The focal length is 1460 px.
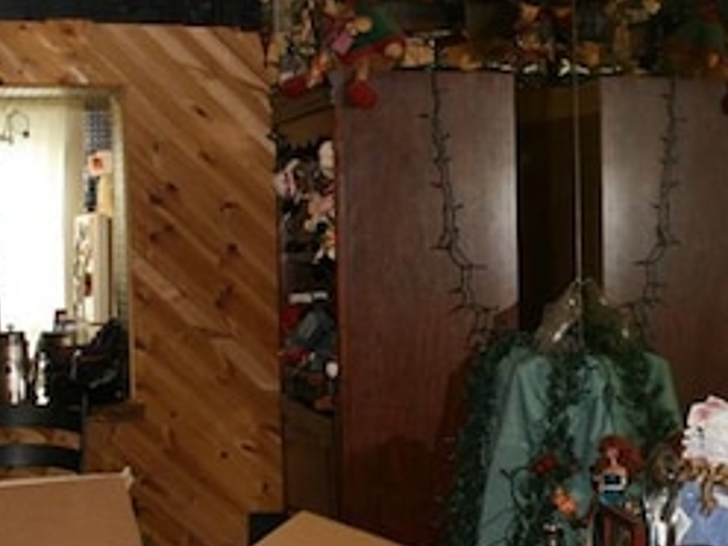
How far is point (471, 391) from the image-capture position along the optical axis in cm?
430

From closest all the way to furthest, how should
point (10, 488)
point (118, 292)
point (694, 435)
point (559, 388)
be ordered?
1. point (10, 488)
2. point (694, 435)
3. point (559, 388)
4. point (118, 292)

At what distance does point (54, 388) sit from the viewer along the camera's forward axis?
5806 mm

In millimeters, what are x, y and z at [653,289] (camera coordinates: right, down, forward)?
(874, 50, 4360)

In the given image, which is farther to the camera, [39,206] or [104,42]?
[39,206]

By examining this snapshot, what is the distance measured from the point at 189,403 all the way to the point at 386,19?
178cm

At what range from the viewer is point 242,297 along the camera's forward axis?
5781 millimetres

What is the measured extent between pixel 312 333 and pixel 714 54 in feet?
6.70

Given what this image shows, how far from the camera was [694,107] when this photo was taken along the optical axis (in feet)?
13.7

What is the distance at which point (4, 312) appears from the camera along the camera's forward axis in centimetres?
808

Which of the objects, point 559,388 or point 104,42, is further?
point 104,42

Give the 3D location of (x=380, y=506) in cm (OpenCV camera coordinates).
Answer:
(6, 77, 487)

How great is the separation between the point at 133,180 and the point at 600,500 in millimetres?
2895

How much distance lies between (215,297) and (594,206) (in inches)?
70.3

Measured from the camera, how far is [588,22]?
15.3ft

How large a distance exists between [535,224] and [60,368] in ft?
7.06

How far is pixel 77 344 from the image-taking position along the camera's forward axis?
659cm

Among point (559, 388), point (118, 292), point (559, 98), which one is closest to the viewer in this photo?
point (559, 388)

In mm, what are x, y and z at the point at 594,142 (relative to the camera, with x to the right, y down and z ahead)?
(723, -413, 4550)

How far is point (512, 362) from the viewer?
4.10 meters

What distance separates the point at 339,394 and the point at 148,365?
1.11 meters

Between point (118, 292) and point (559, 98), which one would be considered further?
point (118, 292)

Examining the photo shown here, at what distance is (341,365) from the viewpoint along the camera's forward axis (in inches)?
191
